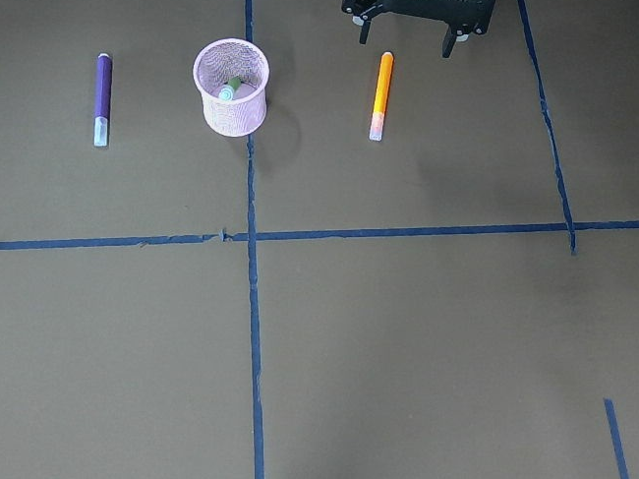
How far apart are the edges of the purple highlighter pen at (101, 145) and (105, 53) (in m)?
0.131
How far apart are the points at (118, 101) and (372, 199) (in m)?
0.357
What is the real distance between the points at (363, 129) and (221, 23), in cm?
25.5
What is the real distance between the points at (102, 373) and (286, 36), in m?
0.499
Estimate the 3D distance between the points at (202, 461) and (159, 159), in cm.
36.3
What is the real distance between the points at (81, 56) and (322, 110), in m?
0.338
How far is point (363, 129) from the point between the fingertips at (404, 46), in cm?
17.6
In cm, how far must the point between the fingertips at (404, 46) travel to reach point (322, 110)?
19.2
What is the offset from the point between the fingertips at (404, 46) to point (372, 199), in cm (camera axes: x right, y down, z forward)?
-2.3, 17.5, 11.6
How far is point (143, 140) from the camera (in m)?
0.882
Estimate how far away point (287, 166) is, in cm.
87.7
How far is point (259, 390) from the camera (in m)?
0.761
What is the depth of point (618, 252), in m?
0.847
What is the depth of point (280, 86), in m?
0.927
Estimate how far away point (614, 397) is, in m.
0.775
